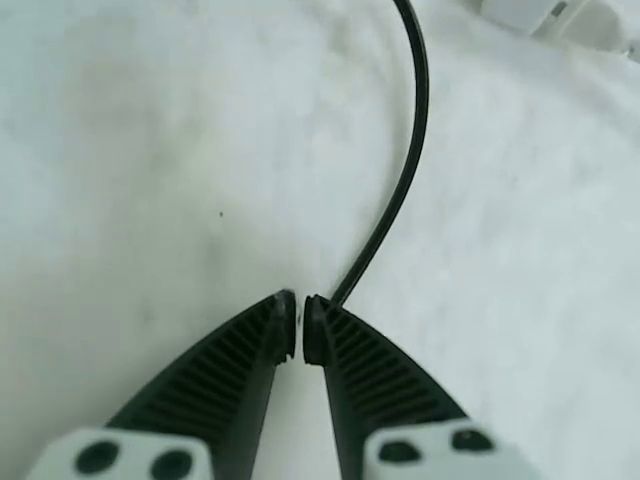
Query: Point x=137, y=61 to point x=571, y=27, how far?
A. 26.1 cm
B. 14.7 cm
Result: B.
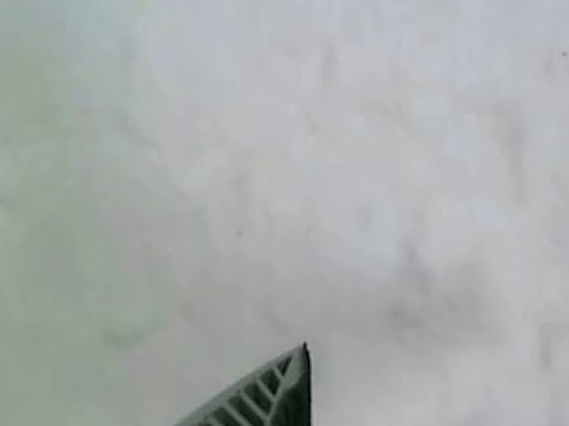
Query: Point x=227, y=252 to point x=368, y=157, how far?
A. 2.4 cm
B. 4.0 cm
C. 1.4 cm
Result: B.
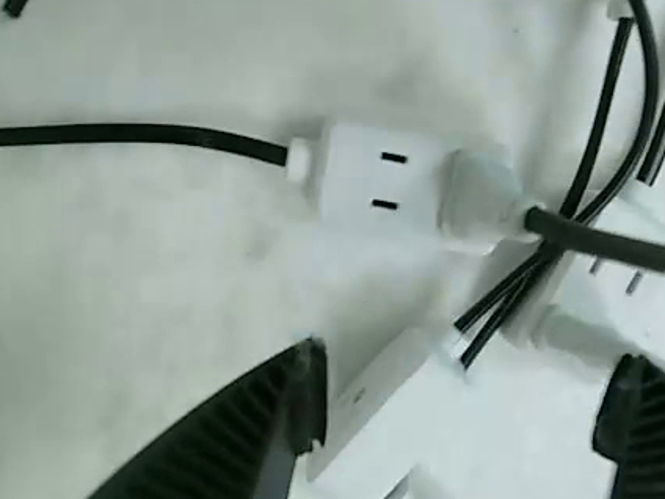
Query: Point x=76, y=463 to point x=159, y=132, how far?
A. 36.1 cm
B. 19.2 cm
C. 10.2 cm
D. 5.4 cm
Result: C.
